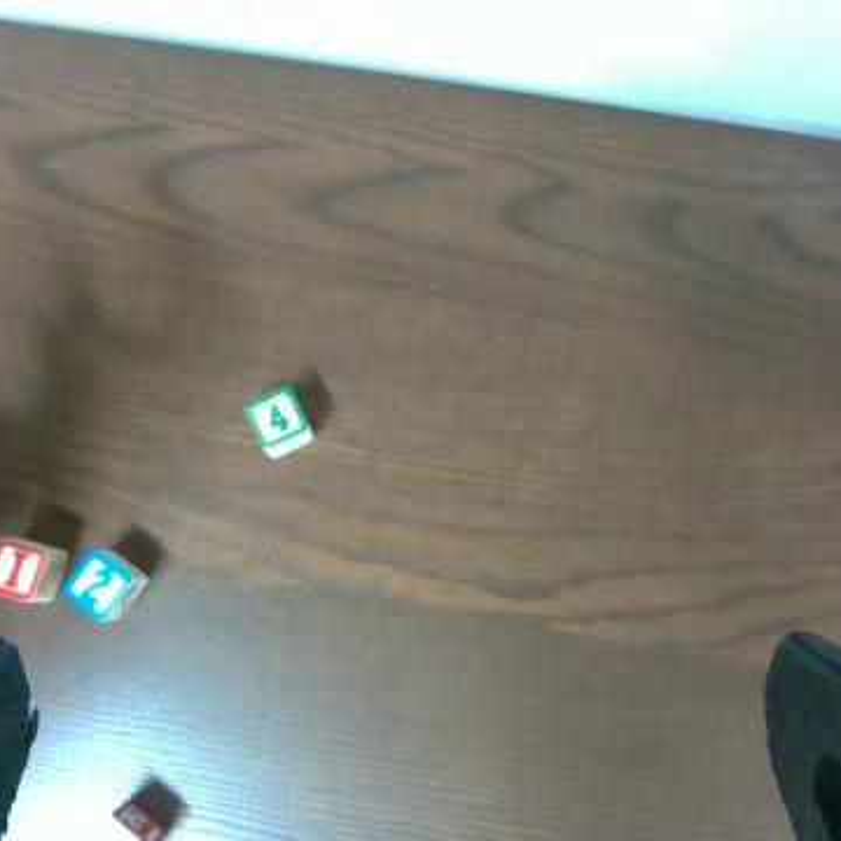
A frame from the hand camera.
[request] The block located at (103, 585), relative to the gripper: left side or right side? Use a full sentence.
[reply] In this image, the block located at (103, 585) sits on the gripper's left.
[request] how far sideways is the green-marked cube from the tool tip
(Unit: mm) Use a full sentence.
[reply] The lateral move that lines the hand up with the green-marked cube is 63 millimetres to the left.
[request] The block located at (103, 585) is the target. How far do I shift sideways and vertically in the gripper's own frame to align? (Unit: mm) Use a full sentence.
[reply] To center the block located at (103, 585) on the tool axis, the gripper moves 159 millimetres to the left and 190 millimetres down.
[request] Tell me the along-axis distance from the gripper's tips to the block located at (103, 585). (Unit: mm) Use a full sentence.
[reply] Counting only the direction the gripper points, the block located at (103, 585) is ahead of the jaw tips by 272 millimetres.
